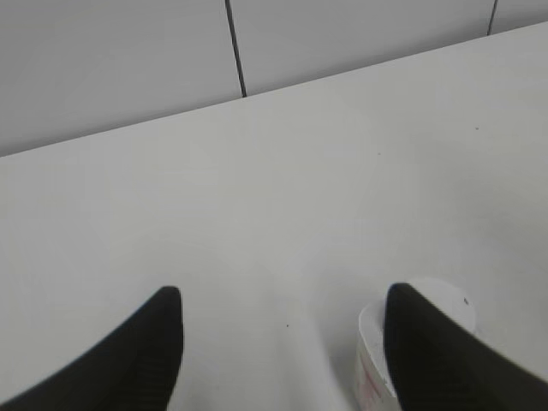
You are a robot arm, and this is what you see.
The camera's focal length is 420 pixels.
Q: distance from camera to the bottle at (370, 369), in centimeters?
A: Roughly 22.1 centimeters.
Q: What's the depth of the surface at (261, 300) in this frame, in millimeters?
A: Maybe 353 millimeters.
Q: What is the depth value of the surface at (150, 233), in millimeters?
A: 427 millimeters, roughly.
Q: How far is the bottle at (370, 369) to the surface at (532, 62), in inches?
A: It comes to 20.9 inches.
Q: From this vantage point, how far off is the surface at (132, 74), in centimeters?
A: Maybe 54.8 centimeters.
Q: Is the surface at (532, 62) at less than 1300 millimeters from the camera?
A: yes
